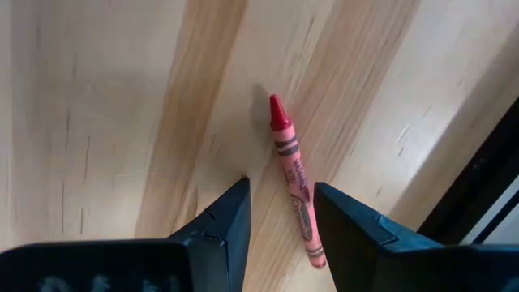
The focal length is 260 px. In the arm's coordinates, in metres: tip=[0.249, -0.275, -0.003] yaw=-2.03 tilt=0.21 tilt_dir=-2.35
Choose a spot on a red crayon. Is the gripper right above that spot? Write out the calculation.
Red crayon: at (295, 180)
Where the gripper would land: (289, 189)
Error right in the image ≈ 0.001 m
Error up in the image ≈ 0.004 m
Image right, in the arm's axes = (cos(yaw), sin(yaw)) = (cos(-2.03), sin(-2.03)) = (-0.443, -0.896)
Image up, in the arm's axes = (-sin(yaw), cos(yaw)) = (0.896, -0.443)
Move = error right × image right + error up × image up = 0.001 × (-0.443, -0.896) + 0.004 × (0.896, -0.443) = (0.003, -0.003) m
Target = tip + move = (0.249, -0.275) + (0.003, -0.003) = (0.252, -0.278) m
Distance to move = √(0.003² + (-0.003)²) = 0.004 m
Lined up (within 0.02 m)? 0.004 < 0.02, so yes
